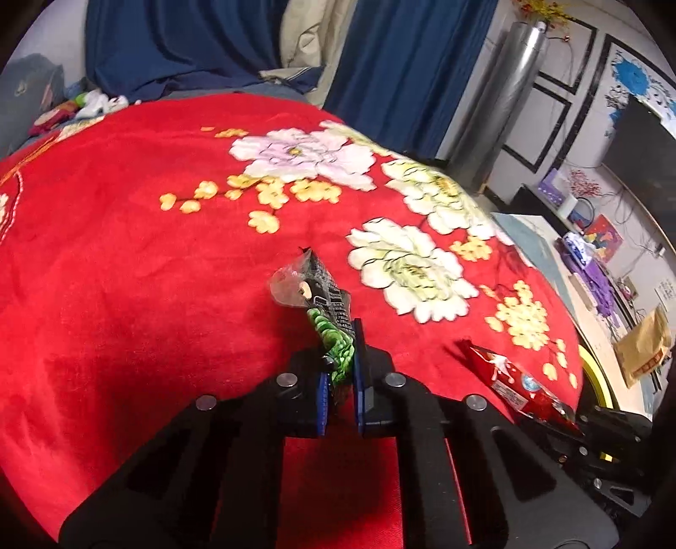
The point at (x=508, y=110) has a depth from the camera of 1498 mm.
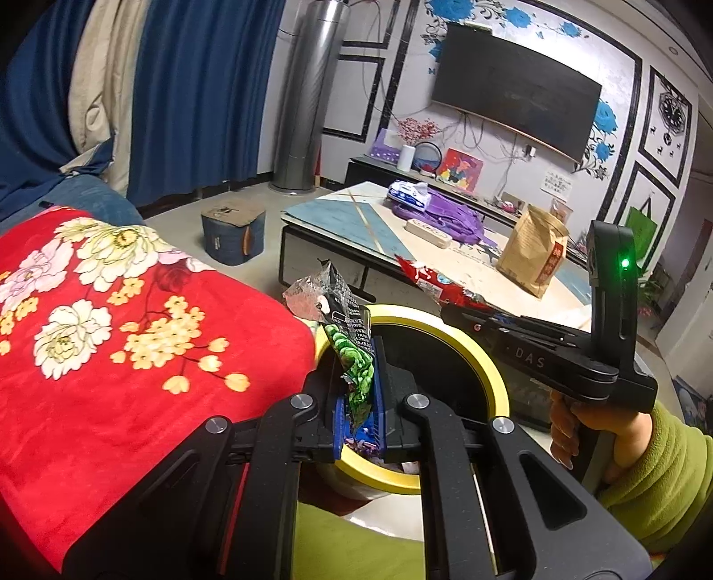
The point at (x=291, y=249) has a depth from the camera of 869 mm.
